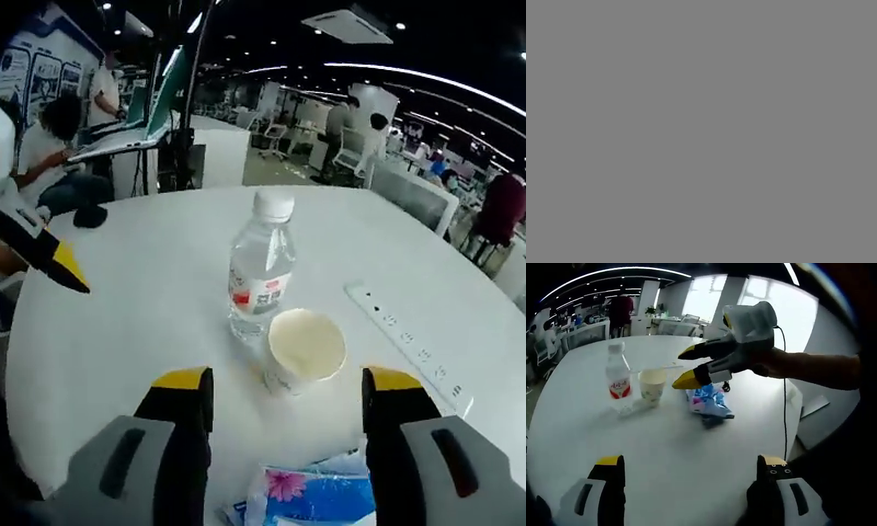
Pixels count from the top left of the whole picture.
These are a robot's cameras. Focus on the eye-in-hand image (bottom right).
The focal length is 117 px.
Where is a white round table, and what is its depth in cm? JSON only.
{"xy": [663, 443], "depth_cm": 24.0}
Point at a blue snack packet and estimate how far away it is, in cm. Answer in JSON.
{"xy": [710, 402], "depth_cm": 29.5}
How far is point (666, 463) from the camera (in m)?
0.21
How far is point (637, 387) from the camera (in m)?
0.34
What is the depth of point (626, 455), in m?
0.20
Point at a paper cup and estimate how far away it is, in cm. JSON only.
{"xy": [652, 385], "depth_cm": 25.4}
